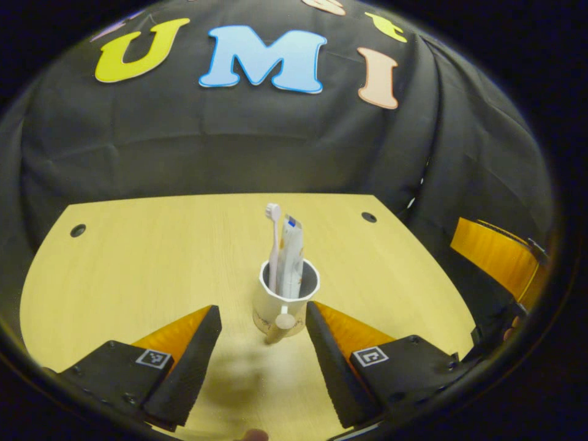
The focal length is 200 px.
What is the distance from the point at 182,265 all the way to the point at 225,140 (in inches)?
12.64

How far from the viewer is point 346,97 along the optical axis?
408 mm

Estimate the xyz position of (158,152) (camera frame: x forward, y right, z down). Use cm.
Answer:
(34.9, -30.3, -18.5)

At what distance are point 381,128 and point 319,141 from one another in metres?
0.224

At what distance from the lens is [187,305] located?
223mm

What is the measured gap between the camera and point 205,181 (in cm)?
44.7

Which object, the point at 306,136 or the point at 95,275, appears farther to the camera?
the point at 306,136

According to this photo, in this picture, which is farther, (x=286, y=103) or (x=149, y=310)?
(x=286, y=103)

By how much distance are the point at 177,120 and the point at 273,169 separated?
274mm

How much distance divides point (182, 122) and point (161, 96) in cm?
9.3

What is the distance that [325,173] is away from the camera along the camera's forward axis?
0.549m

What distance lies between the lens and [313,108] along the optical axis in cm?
40.9

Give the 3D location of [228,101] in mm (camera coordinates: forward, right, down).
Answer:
(338, -127, -297)

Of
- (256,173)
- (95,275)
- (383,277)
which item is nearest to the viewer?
(95,275)

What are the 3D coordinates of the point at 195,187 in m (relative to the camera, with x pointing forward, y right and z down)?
(0.447, -0.249, -0.100)

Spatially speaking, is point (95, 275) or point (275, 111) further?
point (275, 111)

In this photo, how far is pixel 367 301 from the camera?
11.56 inches

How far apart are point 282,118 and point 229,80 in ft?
0.527

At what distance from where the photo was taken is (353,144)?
1.672ft

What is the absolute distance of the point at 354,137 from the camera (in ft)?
1.627

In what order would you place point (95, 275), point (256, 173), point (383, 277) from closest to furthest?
point (95, 275)
point (383, 277)
point (256, 173)

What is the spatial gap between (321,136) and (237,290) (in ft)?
1.470

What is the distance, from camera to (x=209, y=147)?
0.393 m
